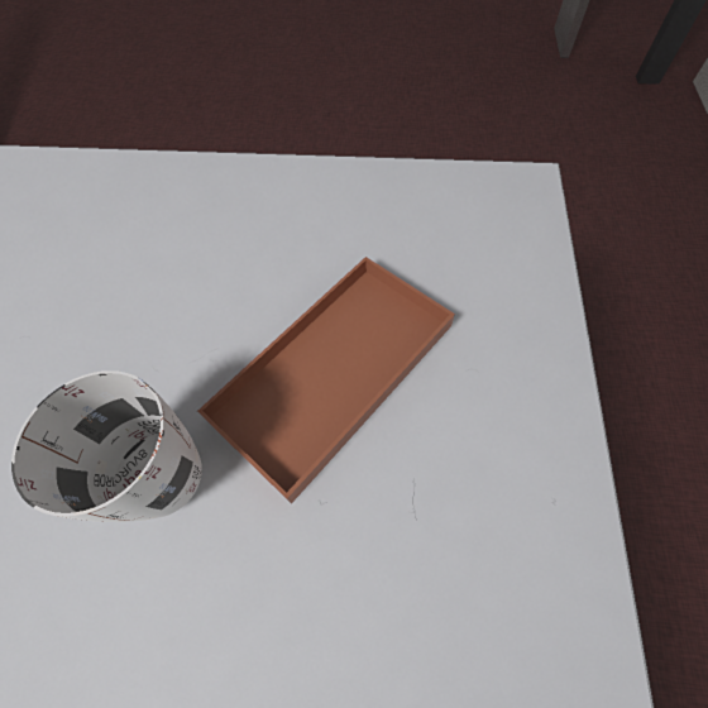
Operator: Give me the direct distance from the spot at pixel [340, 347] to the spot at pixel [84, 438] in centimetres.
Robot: 16.2 cm.
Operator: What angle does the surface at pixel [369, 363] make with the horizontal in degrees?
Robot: 0 degrees.
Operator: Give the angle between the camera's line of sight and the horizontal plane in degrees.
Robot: 62 degrees.
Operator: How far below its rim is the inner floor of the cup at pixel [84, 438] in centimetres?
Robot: 7.0 cm.
